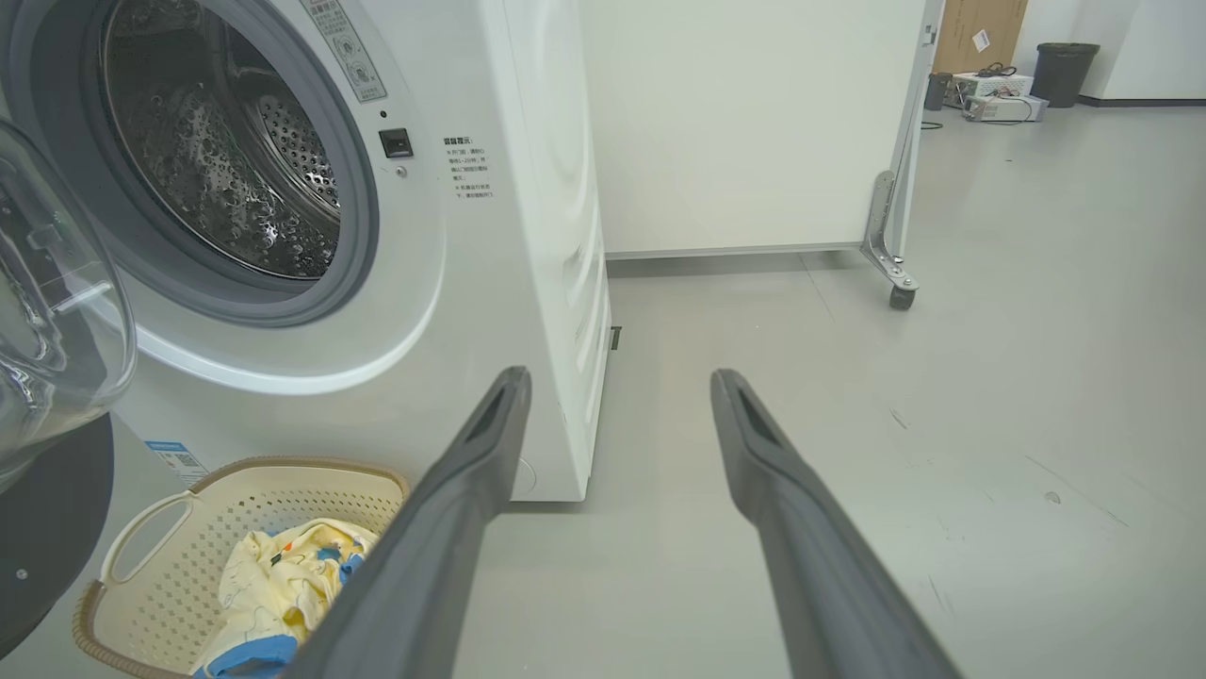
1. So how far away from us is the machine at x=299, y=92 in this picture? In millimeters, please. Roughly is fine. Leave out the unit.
338
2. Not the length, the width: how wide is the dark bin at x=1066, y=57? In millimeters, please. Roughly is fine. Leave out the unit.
229
